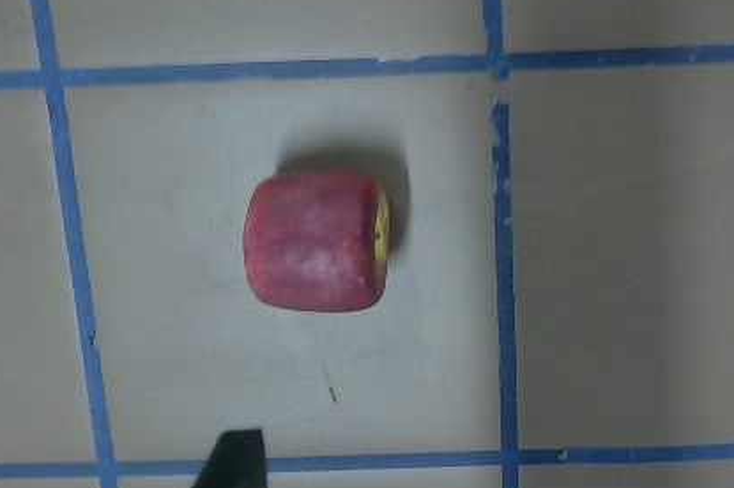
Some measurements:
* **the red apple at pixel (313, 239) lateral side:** left
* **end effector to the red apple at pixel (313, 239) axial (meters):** 0.24
